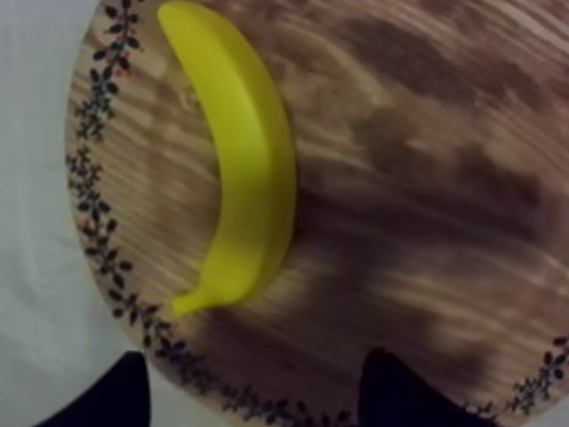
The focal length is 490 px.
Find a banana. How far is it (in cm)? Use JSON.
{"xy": [224, 68], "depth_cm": 20.4}
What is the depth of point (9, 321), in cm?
34.8
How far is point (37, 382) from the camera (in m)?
0.360
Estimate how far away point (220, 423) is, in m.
0.308
